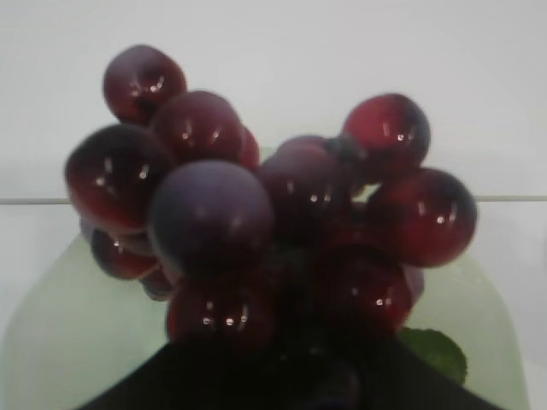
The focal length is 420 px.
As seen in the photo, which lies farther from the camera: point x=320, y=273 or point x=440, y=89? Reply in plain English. Point x=440, y=89 is the farther one.
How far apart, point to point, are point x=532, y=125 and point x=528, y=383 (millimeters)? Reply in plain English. About 199 mm apart.
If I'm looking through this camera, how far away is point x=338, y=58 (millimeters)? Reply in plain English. 356 mm.
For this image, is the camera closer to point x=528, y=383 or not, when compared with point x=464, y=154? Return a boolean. True
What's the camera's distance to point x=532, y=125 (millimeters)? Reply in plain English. Depth: 335 mm.
